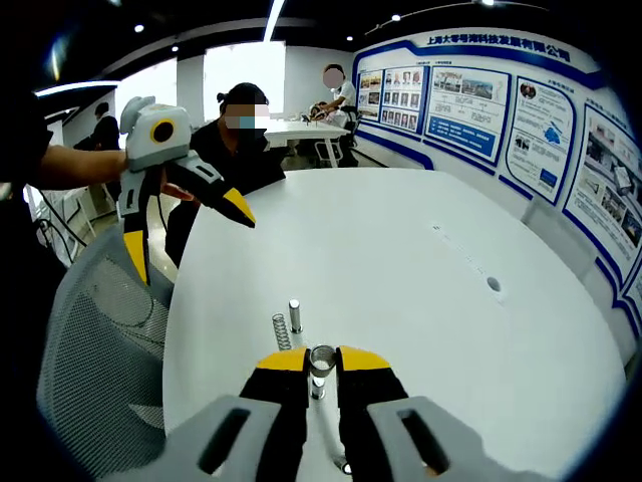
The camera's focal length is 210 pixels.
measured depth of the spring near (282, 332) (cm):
25.6
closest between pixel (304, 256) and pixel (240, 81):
pixel (304, 256)
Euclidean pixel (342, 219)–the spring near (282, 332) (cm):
31.0
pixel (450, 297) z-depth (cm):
31.2
